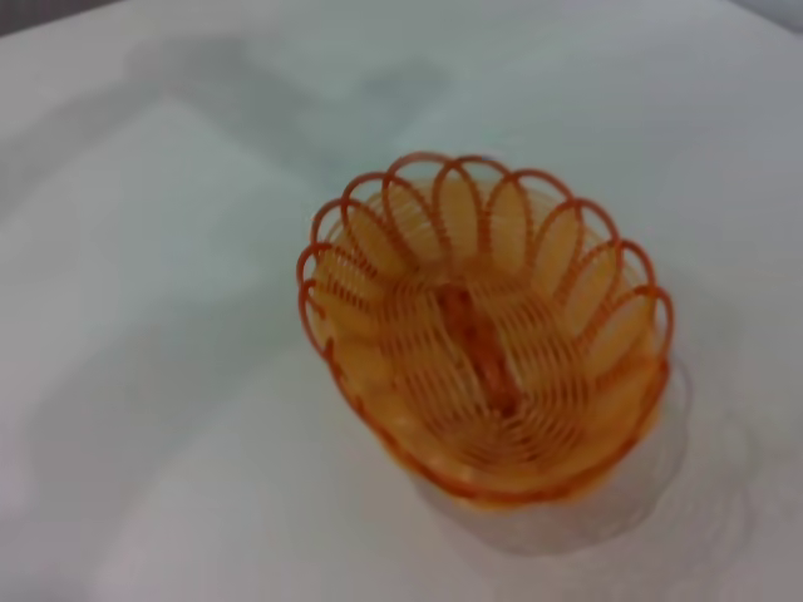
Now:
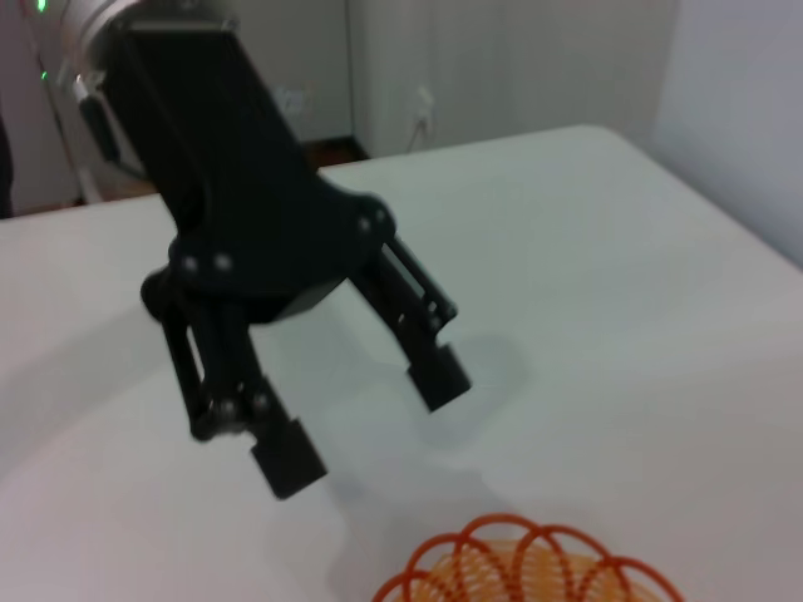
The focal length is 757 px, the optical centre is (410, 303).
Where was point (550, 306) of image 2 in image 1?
[466, 46]
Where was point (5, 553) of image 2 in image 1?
[8, 286]
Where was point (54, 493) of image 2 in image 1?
[41, 240]
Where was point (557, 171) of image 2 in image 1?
out of view
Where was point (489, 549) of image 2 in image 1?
[410, 188]
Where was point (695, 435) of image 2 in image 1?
[598, 121]
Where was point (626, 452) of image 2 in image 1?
[538, 142]
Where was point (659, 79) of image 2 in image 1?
out of view
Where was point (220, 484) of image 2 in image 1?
[185, 215]
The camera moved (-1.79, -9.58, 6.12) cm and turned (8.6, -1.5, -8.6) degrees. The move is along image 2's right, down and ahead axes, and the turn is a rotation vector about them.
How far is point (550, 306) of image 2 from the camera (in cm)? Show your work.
Same point in image 1: (466, 46)
Lens distortion: small
Corrected for the turn = (466, 46) rotated by (-8.6, 1.5, 8.6) degrees = (512, 179)
Parallax in y = 179 - 306 = -127 px
Pixels from centre = 179 - 303 = -124 px
Depth = (focal length * move down - pixels from centre * move ahead) / parallax = (757 * (-9.58) - (-124) * 6.12) / (-127) = (-7252.06 - (-758.88)) / (-127) = -6493.18 / (-127) = 51.1 cm
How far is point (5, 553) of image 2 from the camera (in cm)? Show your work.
Same point in image 1: (8, 286)
Lens distortion: small
Corrected for the turn = (8, 286) rotated by (-8.6, 1.5, 8.6) degrees = (31, 341)
Parallax in y = 341 - 553 = -212 px
Pixels from centre = 341 - 303 = 38 px
Depth = (focal length * move down - pixels from centre * move ahead) / parallax = (757 * (-9.58) - 38 * 6.12) / (-212) = (-7252.06 - 232.56) / (-212) = -7484.62 / (-212) = 35.3 cm
